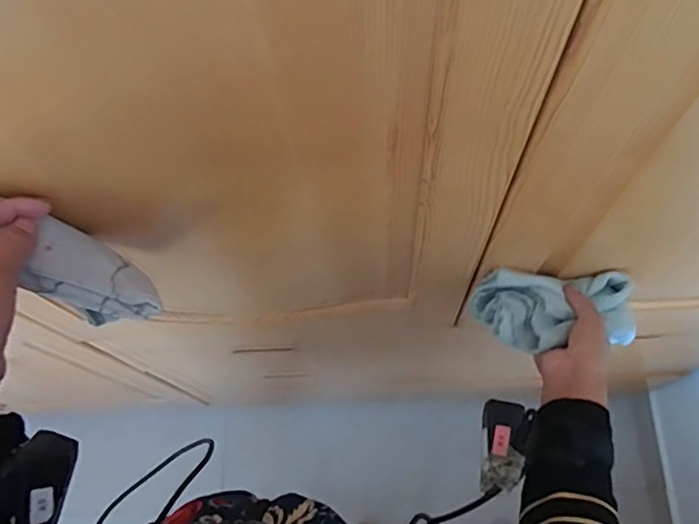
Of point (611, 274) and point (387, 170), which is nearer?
point (387, 170)

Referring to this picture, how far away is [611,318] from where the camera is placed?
0.553 meters

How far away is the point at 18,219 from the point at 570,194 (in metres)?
0.384

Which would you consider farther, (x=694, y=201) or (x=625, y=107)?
(x=694, y=201)

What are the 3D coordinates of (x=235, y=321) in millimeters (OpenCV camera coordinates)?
(-133, 70, 708)

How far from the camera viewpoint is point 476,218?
1.499 feet

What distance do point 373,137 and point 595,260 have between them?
0.307 m

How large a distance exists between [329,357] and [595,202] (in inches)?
23.32

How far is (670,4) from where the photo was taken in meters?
0.253

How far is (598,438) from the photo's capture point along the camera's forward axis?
18.02 inches

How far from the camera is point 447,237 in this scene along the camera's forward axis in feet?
1.610

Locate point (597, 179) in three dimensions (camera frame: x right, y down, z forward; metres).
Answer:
(0.176, -0.058, 0.406)

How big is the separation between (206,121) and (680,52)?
26.2 centimetres

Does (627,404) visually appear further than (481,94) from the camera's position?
Yes

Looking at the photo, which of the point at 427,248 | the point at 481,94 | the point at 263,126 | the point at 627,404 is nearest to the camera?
the point at 481,94

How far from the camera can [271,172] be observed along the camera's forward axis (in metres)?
0.403

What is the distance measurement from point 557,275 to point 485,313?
3.49 inches

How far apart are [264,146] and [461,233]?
189 millimetres

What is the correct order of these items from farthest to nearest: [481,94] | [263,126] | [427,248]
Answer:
[427,248] → [263,126] → [481,94]

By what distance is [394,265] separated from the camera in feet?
1.861

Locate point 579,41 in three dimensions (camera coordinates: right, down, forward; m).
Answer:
(0.110, -0.105, 0.276)

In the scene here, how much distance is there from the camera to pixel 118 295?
43.2 centimetres

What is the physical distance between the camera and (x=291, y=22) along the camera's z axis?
10.89 inches
